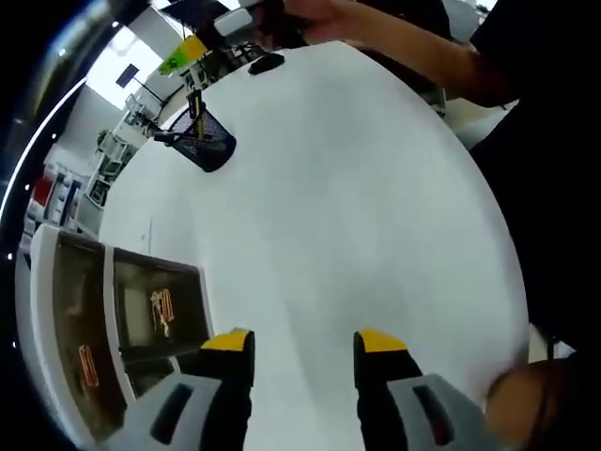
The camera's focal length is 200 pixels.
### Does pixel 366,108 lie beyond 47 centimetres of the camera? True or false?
False

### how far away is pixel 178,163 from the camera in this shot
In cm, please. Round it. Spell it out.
Thirty-eight centimetres

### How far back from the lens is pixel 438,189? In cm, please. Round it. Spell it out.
Nineteen centimetres

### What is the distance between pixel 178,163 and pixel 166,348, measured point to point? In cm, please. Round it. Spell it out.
Forty centimetres

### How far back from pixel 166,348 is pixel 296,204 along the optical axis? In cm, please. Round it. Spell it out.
Nine centimetres

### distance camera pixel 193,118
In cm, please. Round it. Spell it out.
Twenty-three centimetres

